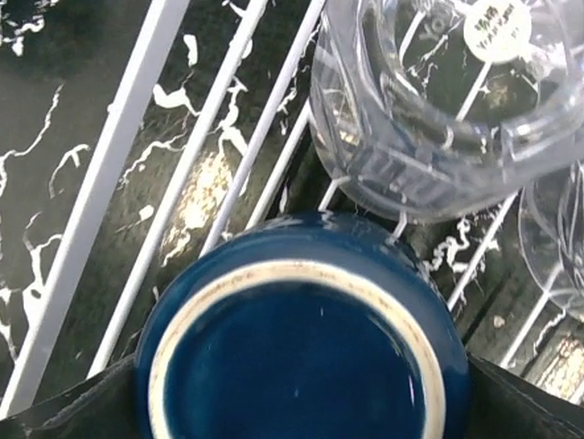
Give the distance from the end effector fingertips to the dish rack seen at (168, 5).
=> 6.1 in.
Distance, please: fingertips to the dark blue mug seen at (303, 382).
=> 1.1 in.
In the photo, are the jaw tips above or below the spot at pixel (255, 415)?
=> Above.
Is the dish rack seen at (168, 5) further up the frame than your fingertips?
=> Yes.
